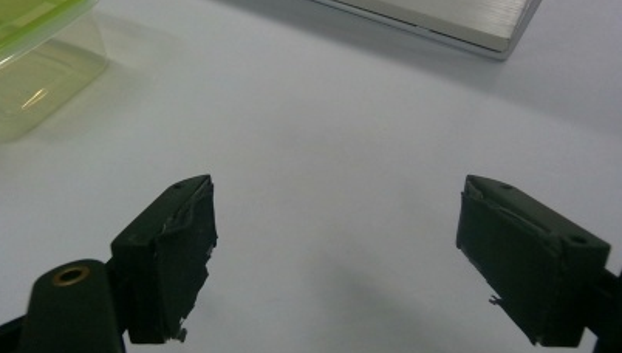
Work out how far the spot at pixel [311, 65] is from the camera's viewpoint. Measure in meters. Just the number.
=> 0.227
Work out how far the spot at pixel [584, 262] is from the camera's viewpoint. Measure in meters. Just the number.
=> 0.062
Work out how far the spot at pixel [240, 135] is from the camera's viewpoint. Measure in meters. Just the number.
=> 0.191
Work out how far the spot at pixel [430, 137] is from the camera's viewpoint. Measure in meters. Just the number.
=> 0.190
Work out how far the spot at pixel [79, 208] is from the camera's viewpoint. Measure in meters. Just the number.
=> 0.163
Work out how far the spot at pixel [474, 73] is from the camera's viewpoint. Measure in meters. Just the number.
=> 0.222
